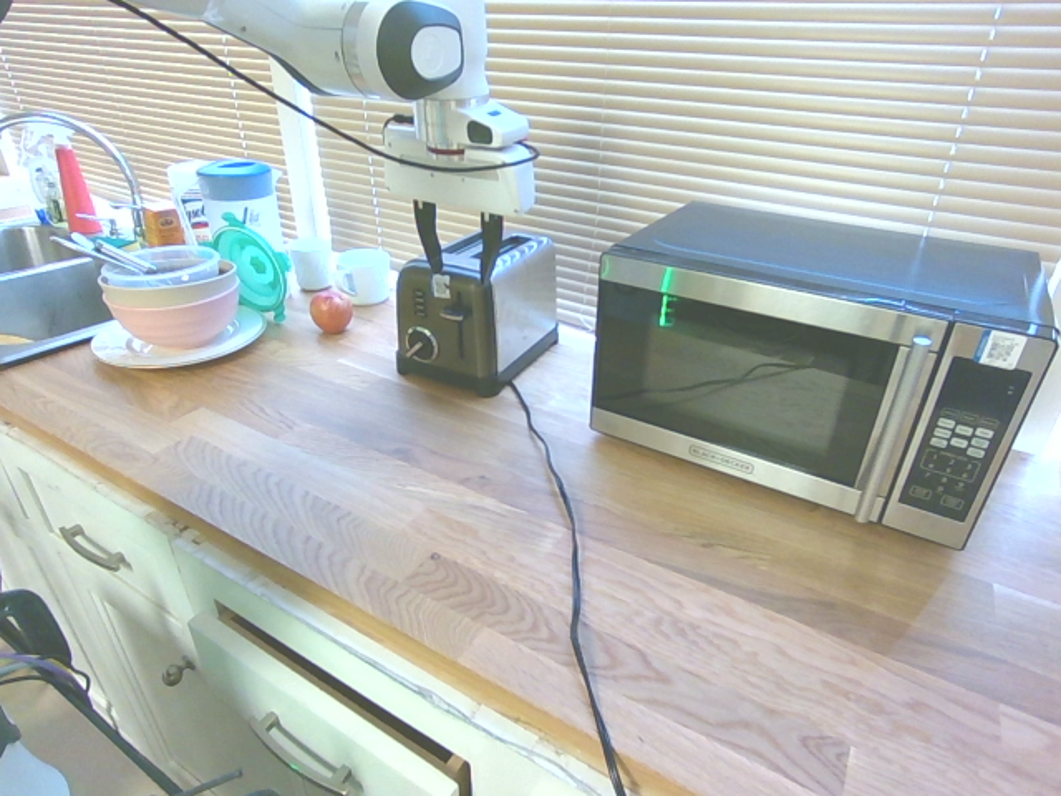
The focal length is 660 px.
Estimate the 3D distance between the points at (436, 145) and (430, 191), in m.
0.064
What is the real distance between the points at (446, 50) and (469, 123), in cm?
8.2
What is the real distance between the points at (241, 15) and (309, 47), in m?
0.070
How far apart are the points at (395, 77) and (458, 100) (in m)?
0.101
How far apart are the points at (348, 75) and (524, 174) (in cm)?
20.3
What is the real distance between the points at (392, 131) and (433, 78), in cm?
18.2
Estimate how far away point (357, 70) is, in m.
0.621
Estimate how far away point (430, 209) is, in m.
0.819
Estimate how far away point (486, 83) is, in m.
0.715
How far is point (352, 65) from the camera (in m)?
0.620
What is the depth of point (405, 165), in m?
0.792
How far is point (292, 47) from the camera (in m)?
0.641
